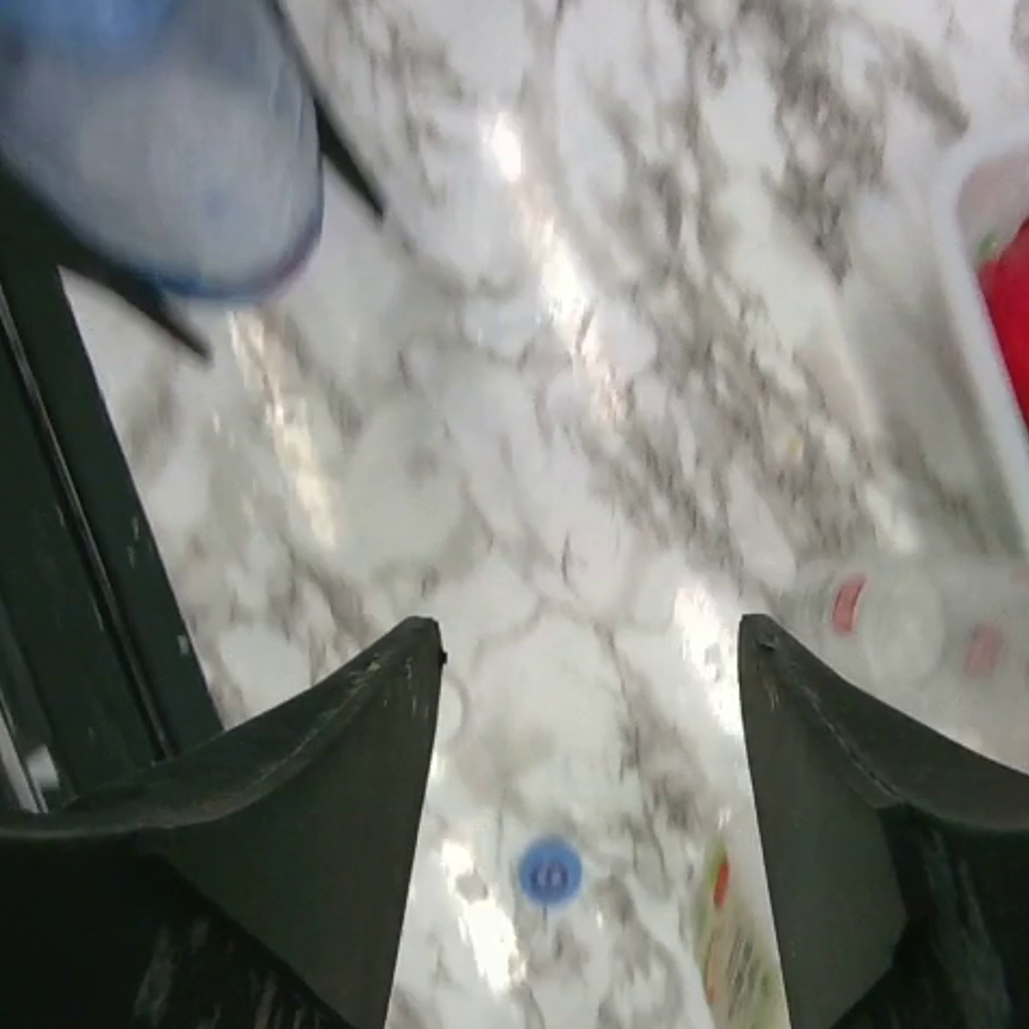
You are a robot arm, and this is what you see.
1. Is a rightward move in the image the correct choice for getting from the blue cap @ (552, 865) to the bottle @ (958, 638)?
yes
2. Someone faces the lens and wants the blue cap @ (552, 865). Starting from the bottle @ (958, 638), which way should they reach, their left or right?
right
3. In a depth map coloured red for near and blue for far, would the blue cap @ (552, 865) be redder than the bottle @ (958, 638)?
no
